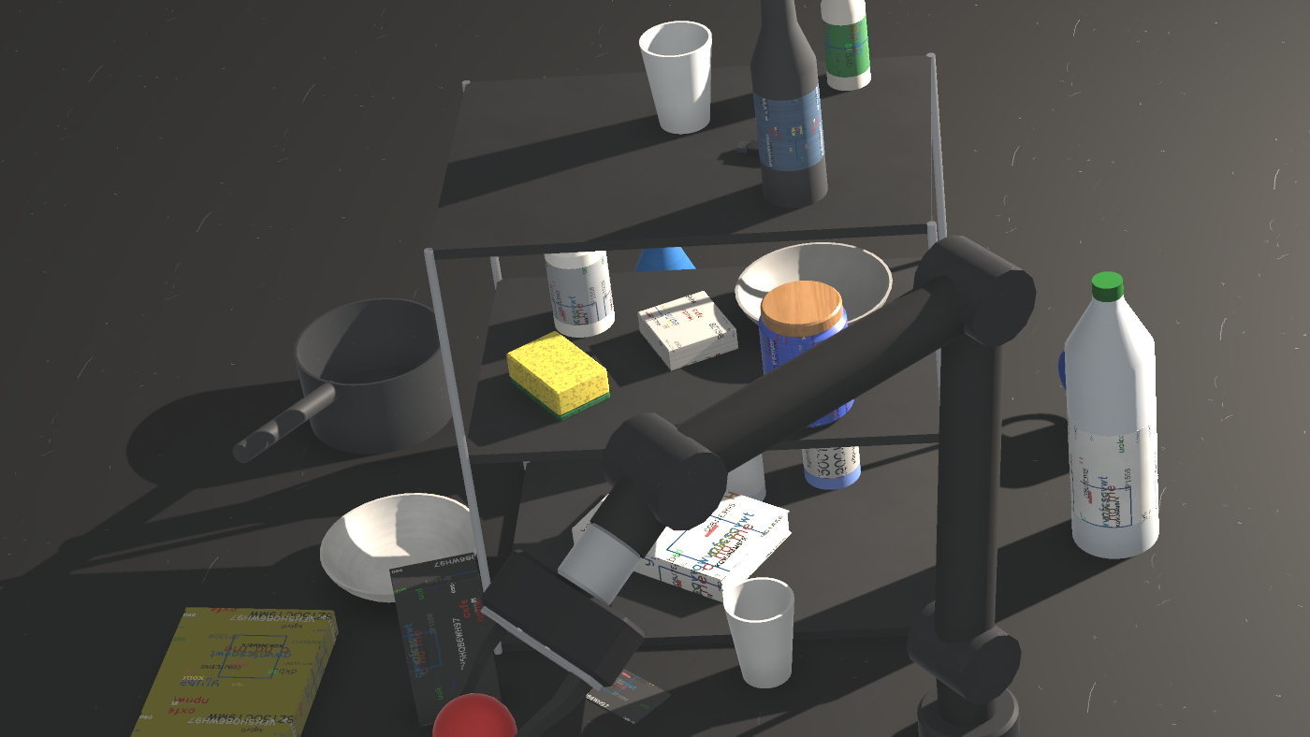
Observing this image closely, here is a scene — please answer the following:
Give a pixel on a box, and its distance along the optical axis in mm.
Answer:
[440, 628], 3146 mm

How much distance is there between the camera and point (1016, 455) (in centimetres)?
346.8

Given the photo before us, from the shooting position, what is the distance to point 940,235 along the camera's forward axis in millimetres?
3328

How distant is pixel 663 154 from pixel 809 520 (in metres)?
0.486

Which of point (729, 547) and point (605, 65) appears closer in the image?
point (729, 547)

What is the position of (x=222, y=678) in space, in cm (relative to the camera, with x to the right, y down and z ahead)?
(-43.2, 31.0, 325.6)

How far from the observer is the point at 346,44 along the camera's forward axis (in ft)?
14.339

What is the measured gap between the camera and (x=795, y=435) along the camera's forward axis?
311.9 cm

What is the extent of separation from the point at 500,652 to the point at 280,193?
98.5cm

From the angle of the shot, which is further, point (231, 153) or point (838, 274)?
point (231, 153)

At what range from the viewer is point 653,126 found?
3.155 metres

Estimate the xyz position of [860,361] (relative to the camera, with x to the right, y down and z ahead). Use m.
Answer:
(0.175, -0.006, 2.778)

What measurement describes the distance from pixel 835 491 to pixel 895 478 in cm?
6.6

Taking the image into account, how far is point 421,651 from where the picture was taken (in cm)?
315.7

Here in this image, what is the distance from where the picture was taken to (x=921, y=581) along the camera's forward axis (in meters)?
3.294

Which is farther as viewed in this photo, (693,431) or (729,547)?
(729,547)

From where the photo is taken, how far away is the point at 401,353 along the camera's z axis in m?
3.710

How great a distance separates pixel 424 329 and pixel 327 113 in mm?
641
